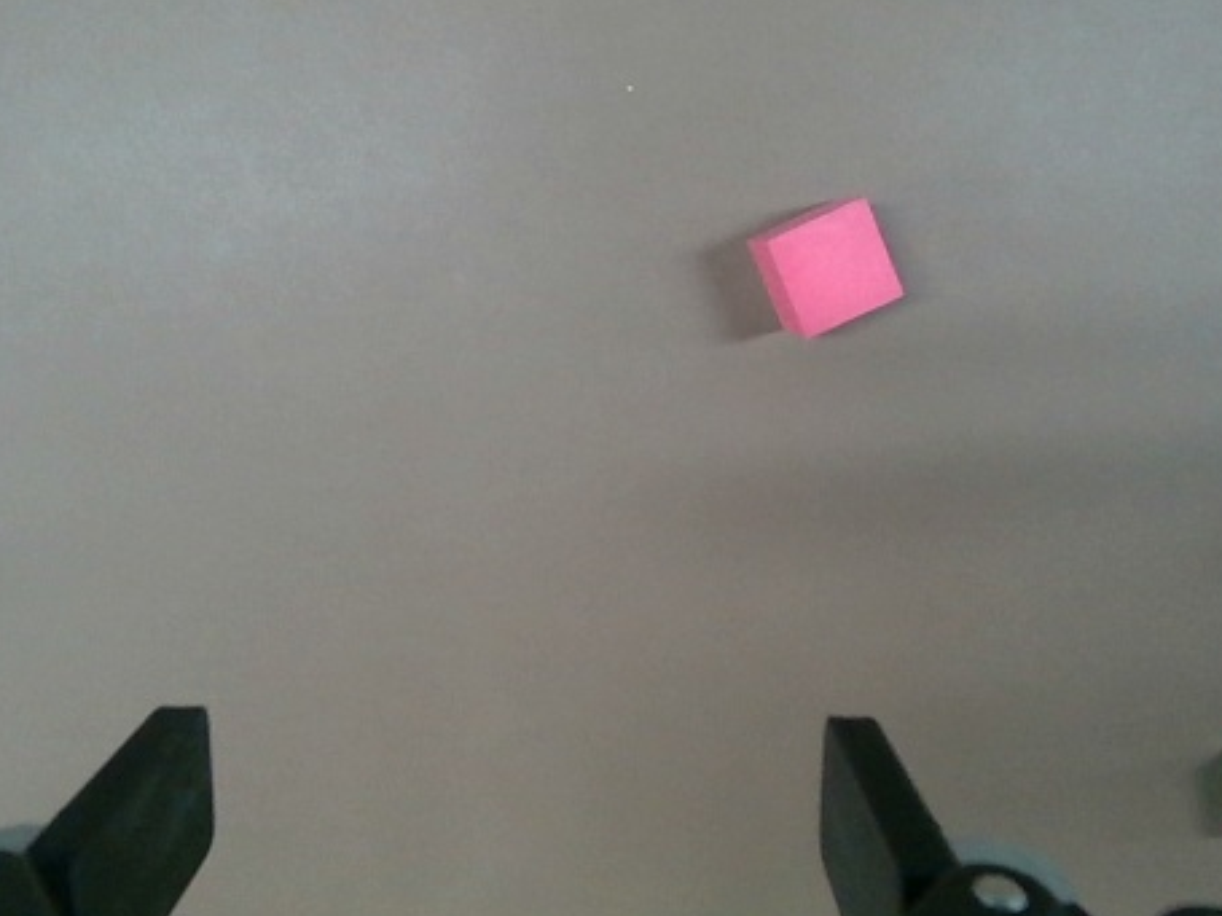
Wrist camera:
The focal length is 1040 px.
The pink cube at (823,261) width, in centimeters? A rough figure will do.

about 7 centimetres

